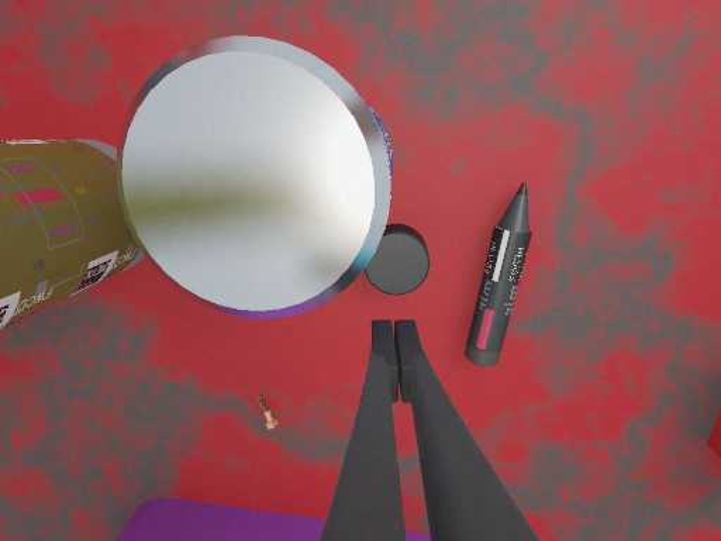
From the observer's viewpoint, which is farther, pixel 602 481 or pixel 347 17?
pixel 602 481

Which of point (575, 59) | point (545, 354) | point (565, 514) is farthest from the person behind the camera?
point (565, 514)

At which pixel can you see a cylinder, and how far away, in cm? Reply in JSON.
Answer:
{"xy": [399, 261], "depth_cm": 21.5}

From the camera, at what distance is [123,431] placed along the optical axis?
27.7cm

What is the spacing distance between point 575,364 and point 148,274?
9.05 inches

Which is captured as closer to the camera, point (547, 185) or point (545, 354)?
point (547, 185)

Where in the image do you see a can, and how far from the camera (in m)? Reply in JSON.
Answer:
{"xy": [254, 176], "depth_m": 0.119}

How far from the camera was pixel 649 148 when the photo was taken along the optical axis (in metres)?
0.213

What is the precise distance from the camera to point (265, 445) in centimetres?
27.3

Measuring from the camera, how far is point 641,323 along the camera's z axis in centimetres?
23.6

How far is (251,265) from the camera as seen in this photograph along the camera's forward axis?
0.412 feet

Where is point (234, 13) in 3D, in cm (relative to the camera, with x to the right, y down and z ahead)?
(-5.7, -11.5, 20.9)

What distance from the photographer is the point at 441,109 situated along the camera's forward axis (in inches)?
8.44

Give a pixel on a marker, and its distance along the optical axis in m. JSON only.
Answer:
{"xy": [500, 282], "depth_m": 0.218}

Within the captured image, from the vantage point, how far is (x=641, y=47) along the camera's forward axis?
0.202 m

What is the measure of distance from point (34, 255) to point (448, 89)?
177mm

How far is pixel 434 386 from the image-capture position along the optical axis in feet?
0.343

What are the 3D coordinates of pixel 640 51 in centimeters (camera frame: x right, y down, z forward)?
(12.1, -9.5, 20.2)

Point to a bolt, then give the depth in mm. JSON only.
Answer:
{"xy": [266, 412], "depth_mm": 261}

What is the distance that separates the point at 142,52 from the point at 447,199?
15.8 cm

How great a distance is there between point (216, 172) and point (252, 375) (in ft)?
0.543
